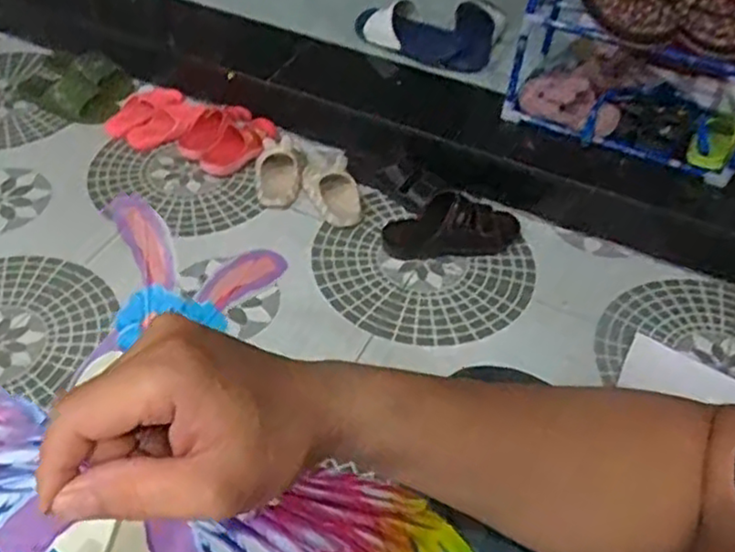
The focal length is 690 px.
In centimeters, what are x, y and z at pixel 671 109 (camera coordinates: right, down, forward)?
(54.4, -29.8, 129.2)

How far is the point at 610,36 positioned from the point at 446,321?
1.712ft

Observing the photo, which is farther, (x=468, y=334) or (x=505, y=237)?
(x=505, y=237)

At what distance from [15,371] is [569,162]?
1.03 meters

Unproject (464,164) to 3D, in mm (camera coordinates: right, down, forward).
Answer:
(173, -199, 1267)

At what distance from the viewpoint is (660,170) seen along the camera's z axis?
4.063 feet

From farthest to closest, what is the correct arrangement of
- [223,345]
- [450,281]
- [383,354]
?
[450,281]
[383,354]
[223,345]

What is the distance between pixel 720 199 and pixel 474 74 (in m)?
0.50

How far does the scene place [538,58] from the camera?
1.37 m

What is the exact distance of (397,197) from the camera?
1.27 metres

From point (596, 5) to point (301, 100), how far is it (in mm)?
545

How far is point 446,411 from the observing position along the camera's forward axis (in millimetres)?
341

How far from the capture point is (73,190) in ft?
4.14

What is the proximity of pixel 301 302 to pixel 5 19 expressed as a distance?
141.6cm

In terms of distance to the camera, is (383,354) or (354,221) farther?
(354,221)

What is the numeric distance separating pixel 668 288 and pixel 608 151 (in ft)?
0.85

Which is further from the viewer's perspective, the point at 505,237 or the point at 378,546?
the point at 505,237

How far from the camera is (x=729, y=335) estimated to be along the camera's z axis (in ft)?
3.70

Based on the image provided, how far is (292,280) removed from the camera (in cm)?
114.9

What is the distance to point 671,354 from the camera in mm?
1071

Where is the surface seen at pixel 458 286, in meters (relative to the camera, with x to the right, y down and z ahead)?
(0.151, 0.018, 1.164)

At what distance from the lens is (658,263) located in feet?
3.95

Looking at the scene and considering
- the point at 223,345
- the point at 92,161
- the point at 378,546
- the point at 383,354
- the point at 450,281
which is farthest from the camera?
the point at 92,161
